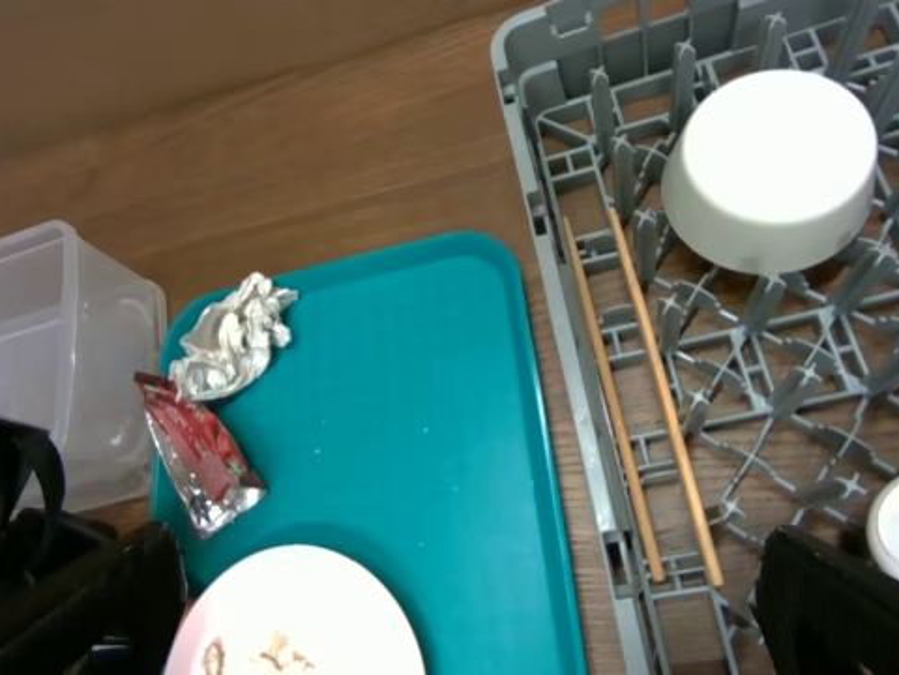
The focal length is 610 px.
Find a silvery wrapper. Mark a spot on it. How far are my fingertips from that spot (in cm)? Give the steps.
Where the fingertips would meet: at (467, 558), depth ≈ 9.5 cm
Silvery wrapper: at (231, 344), depth ≈ 46.0 cm
Forward = object depth - fingertip depth = 46.0 - 9.5 = 36.5 cm
Right of the fingertips ≈ -18.0 cm
Down from the fingertips ≈ -2.8 cm
Straight-line distance = √(forward² + right² + down²) = √(36.5² + (-18.0)² + (-2.8)²) = 40.8 cm
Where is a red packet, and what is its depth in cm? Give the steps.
Location: (218, 484)
Edge pixels: (168, 380), (234, 516)
Size in the image = √((234 - 168)² + (516 - 380)²) = 151 px
Physical size ≈ 11.5 cm
Depth = focal length × physical size / size in the image = 610 × 11.5 / 151 = 46.5 cm
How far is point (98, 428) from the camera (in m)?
0.440
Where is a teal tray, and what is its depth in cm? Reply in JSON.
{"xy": [388, 419], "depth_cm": 43.9}
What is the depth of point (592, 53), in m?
0.429
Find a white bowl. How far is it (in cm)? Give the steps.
Location: (766, 179)
Edge pixels: (768, 72), (768, 272)
Size in the image = 272 - 72 = 200 px
Physical size ≈ 11.3 cm
Depth = focal length × physical size / size in the image = 610 × 11.3 / 200 = 34.5 cm
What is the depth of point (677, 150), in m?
0.352
